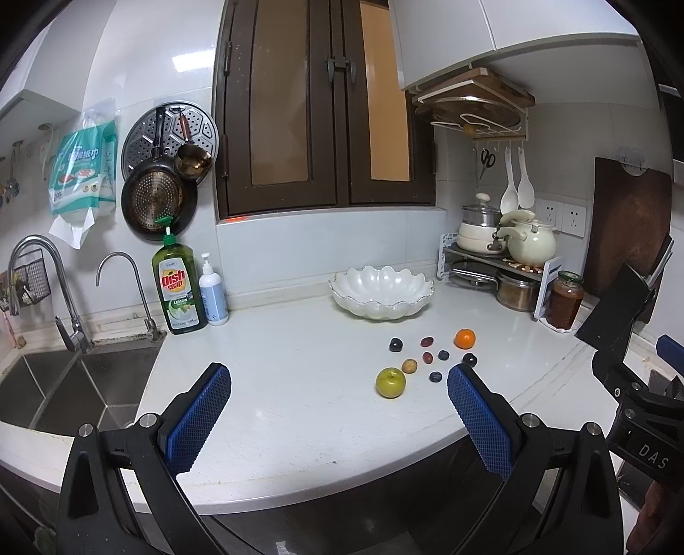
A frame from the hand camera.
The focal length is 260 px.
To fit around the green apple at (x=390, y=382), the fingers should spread 4.7 centimeters.
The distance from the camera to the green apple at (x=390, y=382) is 38.3 centimeters.
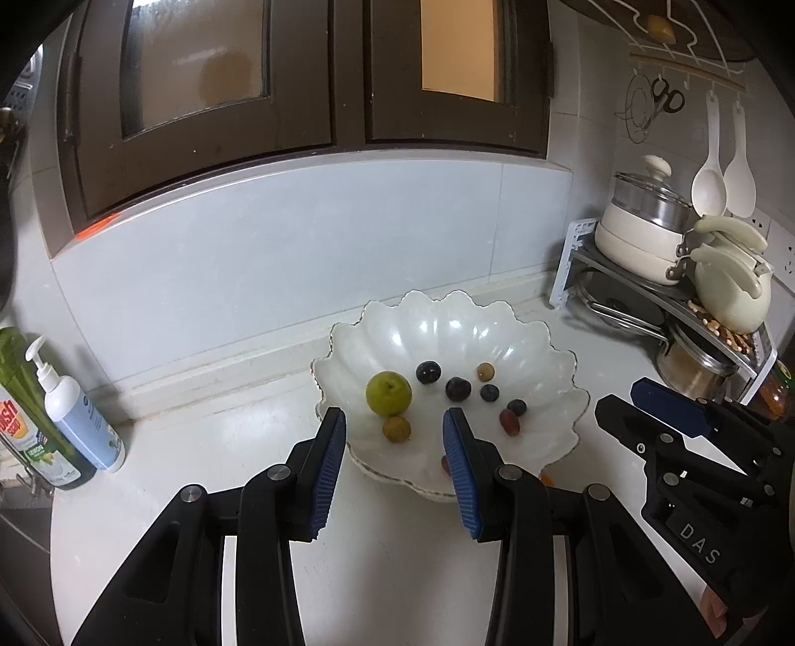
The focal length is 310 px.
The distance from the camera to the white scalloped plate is 40.6 centimeters.
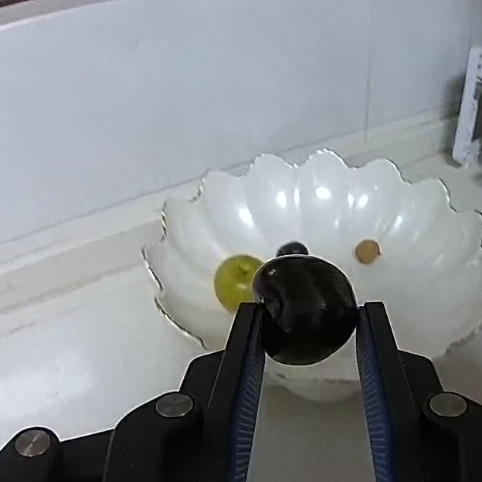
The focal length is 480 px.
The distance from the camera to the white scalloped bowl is 41.1 centimeters.
